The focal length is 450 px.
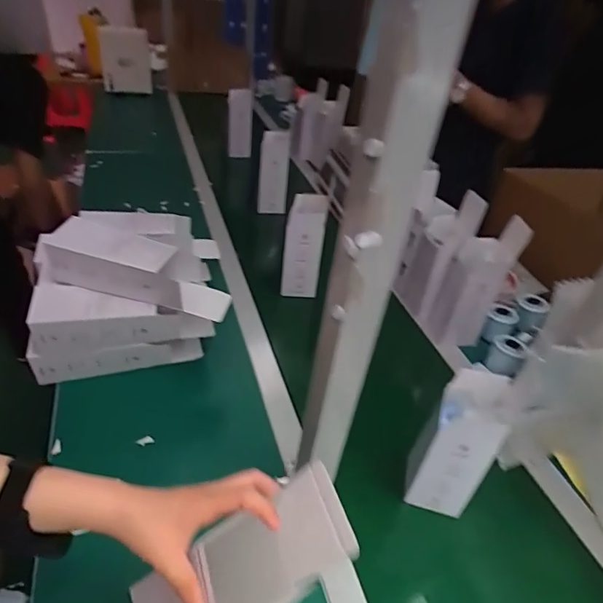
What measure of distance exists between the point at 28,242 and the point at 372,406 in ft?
4.248

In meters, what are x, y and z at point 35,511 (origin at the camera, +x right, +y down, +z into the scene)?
(-0.206, 0.163, 0.347)

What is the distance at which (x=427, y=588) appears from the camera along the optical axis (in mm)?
802

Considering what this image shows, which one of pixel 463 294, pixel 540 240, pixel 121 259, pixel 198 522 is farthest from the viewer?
pixel 540 240

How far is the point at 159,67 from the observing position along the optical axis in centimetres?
187.6

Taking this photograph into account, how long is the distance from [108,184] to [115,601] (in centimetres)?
112.1

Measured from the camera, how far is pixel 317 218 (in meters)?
0.809

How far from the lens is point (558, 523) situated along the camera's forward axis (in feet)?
2.085

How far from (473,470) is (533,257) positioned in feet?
3.600

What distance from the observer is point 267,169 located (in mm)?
1048

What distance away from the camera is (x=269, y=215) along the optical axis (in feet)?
3.895

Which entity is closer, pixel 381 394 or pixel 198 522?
pixel 198 522

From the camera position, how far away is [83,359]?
0.663 metres

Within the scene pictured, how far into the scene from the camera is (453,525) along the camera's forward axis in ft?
2.552

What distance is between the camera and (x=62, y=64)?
80.15 inches

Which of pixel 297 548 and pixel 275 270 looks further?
pixel 275 270

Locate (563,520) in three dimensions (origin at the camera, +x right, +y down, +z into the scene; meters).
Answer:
(0.368, 0.308, 0.629)

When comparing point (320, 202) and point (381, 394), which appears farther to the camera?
point (381, 394)

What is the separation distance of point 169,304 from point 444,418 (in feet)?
1.291

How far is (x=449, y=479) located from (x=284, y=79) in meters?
1.701

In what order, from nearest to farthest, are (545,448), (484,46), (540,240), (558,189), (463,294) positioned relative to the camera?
(545,448)
(463,294)
(484,46)
(558,189)
(540,240)

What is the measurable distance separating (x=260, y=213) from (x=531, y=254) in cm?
86.4

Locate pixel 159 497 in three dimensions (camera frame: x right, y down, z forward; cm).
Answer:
(-11.5, 15.8, 36.2)
